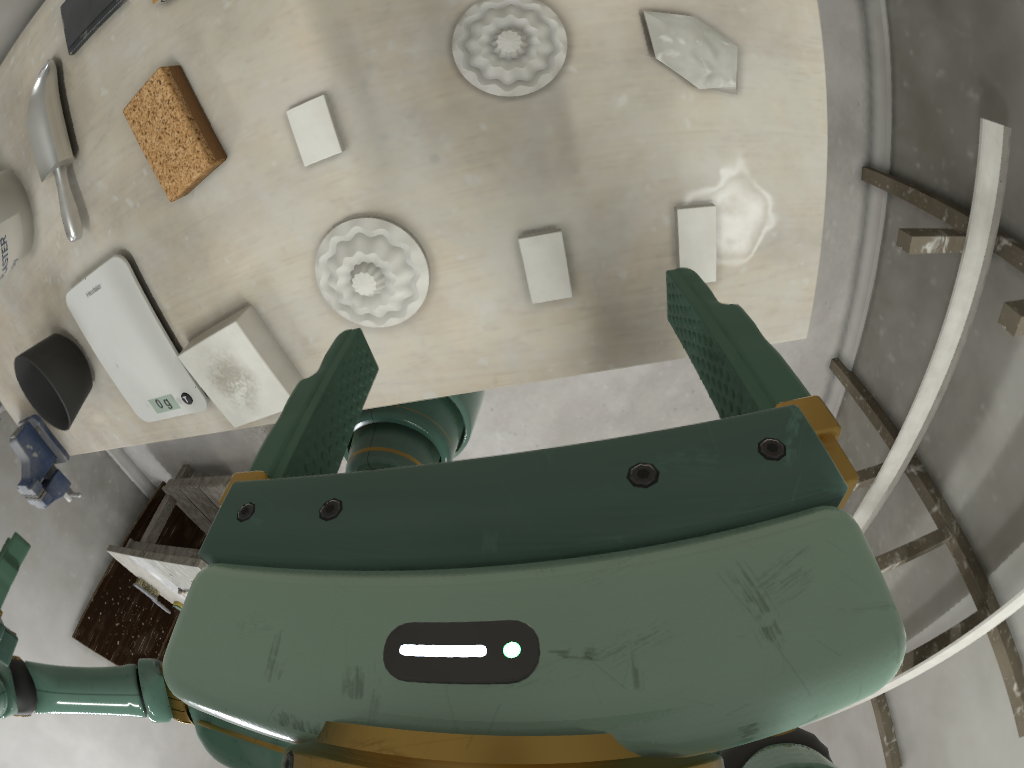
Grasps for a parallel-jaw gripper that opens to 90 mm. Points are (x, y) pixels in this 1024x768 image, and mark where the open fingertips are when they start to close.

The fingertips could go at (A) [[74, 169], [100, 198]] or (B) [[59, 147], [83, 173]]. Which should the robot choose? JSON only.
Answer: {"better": "B", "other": "finger_hits_object"}

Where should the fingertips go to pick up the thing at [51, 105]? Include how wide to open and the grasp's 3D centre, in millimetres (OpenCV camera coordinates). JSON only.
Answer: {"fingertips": [[53, 185], [84, 154]], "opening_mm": 83, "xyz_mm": [-480, -230, 241]}

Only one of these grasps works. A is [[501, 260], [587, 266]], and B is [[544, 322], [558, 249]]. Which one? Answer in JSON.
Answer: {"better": "A", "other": "finger_hits_object"}

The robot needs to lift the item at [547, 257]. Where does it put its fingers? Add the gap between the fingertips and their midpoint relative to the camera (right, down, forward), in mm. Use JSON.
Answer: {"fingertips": [[512, 270], [579, 259]], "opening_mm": 56, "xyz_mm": [28, -98, 346]}

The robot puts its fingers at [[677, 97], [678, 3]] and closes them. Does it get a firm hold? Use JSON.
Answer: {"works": true}

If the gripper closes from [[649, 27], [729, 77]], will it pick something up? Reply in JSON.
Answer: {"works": false, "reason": "too_narrow"}

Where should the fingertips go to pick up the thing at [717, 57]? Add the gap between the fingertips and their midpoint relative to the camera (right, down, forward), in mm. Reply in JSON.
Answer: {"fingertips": [[692, 5], [694, 102]], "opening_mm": 79, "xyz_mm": [132, -240, 227]}

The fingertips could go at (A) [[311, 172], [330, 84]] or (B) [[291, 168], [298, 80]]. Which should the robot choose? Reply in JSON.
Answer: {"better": "A", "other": "slips"}

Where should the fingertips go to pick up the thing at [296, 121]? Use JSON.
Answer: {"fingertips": [[287, 142], [349, 116]]}

